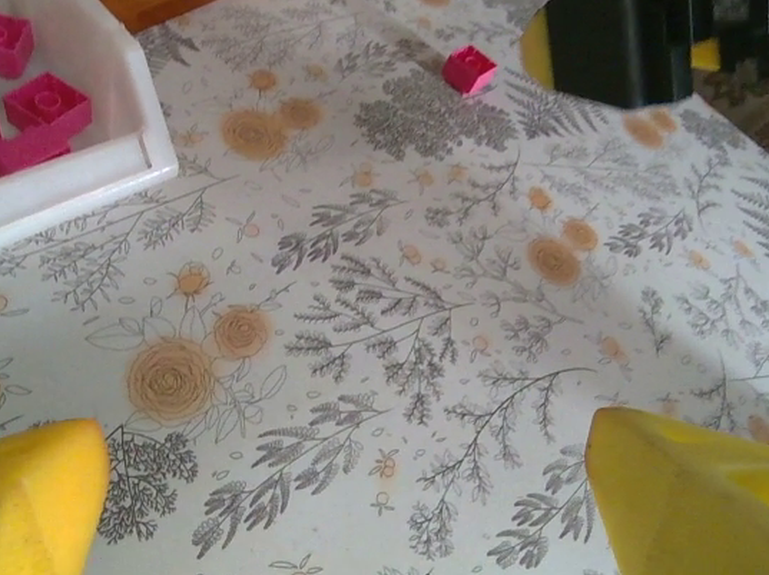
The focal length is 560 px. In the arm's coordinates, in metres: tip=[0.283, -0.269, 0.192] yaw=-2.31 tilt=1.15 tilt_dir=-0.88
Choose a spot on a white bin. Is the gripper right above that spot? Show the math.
White bin: pixel (145, 152)
Going straight down, the gripper lands: below the picture
Gap right in the picture ≈ -0.066 m
Gap up in the picture ≈ 0.178 m
Picture right, in the arm's axes = (cos(yaw), sin(yaw)) = (cos(-2.31), sin(-2.31)) = (-0.674, -0.739)
Picture up, in the arm's axes = (-sin(yaw), cos(yaw)) = (0.739, -0.674)
Move = gap right × picture right + gap up × picture up = -0.066 × (-0.674, -0.739) + 0.178 × (0.739, -0.674) = (0.176, -0.071) m
Target = tip + move = (0.283, -0.269) + (0.176, -0.071) = (0.459, -0.340) m
Distance to move = √(0.176² + (-0.071)²) = 0.190 m
Lined up (within 0.02 m)? 0.190 ≥ 0.02, so no
